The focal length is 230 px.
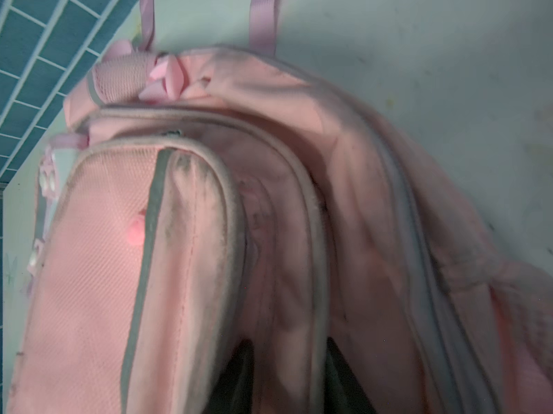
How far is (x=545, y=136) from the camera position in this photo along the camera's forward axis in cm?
10.7

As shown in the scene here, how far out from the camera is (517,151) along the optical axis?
0.367ft

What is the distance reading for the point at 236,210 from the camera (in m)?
0.087

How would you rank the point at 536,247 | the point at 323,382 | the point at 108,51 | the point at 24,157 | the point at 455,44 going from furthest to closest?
1. the point at 24,157
2. the point at 108,51
3. the point at 455,44
4. the point at 536,247
5. the point at 323,382

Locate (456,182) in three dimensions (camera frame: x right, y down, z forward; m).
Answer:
(0.096, -0.012, 0.123)

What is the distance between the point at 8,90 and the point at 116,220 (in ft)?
1.715

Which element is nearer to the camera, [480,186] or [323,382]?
[323,382]

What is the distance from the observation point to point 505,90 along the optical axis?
117 mm

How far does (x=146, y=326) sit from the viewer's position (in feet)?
0.309

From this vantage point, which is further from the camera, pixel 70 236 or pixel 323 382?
pixel 70 236

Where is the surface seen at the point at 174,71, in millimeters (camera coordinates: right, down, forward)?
(-73, -91, 171)

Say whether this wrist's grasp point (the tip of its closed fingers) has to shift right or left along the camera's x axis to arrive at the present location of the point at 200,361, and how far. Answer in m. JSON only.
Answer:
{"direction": "left", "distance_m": 0.027}

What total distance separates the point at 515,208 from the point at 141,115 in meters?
0.212

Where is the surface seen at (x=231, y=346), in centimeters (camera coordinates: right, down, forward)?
(-1.6, 4.6, 8.1)

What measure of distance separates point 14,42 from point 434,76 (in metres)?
0.552

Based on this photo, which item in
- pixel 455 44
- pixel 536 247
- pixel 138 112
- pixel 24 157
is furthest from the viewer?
pixel 24 157

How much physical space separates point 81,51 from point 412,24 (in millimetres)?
486

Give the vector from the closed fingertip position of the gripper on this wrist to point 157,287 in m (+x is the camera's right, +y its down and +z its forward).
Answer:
(-0.051, -0.023, 0.001)

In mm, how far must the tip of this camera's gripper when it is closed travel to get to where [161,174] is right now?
87

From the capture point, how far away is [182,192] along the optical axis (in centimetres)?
10.1

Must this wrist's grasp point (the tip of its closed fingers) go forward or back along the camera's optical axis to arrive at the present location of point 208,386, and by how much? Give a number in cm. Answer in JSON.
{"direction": "back", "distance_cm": 2.3}

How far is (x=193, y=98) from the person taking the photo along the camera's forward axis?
157 mm

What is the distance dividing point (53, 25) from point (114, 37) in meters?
0.075

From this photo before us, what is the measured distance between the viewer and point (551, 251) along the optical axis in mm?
102

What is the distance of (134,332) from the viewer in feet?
0.325

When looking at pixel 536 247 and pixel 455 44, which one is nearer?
pixel 536 247

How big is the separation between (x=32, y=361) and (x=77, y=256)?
7.0 cm
